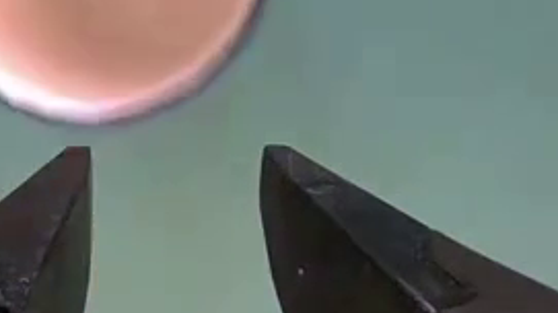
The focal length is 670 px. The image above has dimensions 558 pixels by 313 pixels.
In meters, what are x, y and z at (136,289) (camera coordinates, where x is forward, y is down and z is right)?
(0.267, 0.053, -0.057)

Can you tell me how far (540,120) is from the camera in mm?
251

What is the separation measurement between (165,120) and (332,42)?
0.222 ft

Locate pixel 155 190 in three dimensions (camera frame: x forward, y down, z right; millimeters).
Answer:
(258, 13, -48)

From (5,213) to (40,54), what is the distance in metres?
0.08

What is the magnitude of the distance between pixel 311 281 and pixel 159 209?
0.18m

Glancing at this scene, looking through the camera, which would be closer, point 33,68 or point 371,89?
point 33,68

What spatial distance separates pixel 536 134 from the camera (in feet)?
0.83

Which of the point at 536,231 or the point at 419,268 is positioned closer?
the point at 419,268

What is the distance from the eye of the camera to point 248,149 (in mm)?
254

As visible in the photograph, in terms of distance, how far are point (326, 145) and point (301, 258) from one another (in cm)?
16.1

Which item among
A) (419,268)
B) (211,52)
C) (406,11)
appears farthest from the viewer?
(406,11)

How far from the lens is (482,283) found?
2.87 inches

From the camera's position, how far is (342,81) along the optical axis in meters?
0.25

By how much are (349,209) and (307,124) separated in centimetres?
16.6

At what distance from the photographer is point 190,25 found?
23.8 cm

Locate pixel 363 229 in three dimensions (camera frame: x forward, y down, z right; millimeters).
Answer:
(82, 8, 9)

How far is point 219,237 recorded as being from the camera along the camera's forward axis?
10.33 inches

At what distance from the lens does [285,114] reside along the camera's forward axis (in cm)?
25.2

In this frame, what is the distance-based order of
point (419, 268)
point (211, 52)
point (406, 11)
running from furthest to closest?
point (406, 11) > point (211, 52) > point (419, 268)

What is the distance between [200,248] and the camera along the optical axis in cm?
26.3

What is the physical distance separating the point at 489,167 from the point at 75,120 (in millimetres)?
160

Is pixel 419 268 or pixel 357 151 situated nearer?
pixel 419 268
